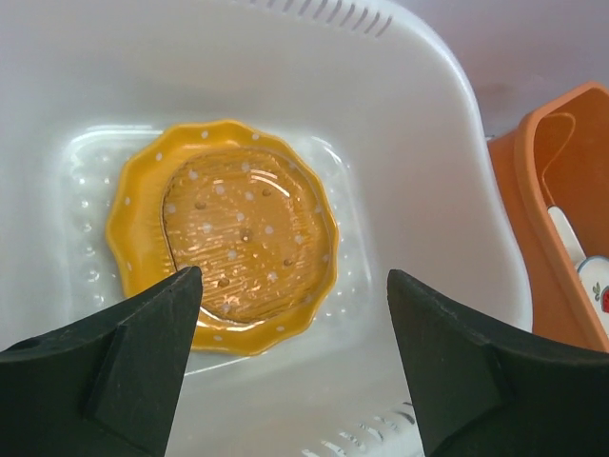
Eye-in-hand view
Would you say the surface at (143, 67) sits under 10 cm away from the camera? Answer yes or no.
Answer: No
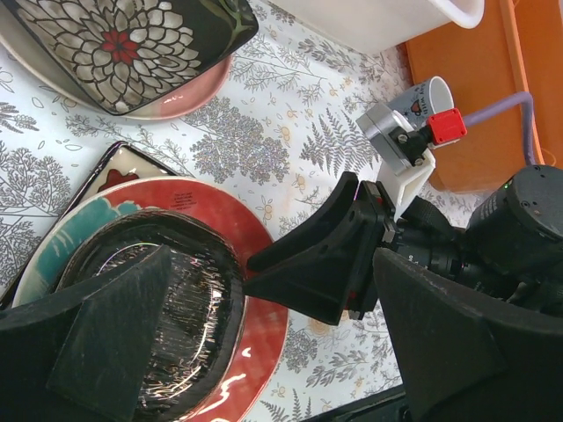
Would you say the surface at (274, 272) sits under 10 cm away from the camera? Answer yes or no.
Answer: No
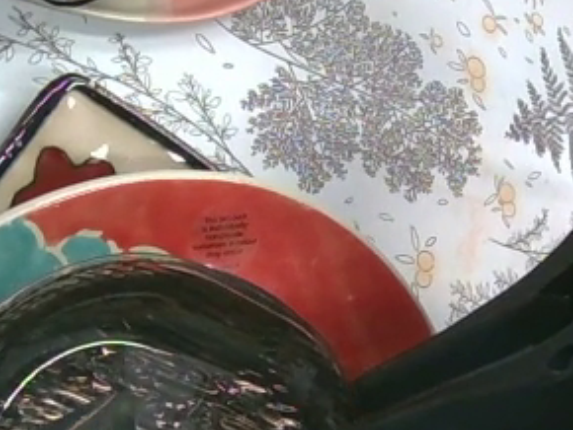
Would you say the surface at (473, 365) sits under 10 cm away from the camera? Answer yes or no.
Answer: No
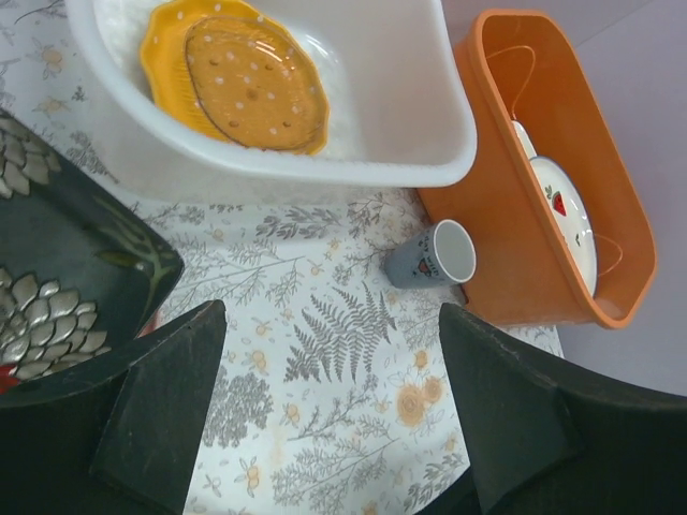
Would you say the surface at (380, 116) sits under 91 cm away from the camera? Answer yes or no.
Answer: Yes
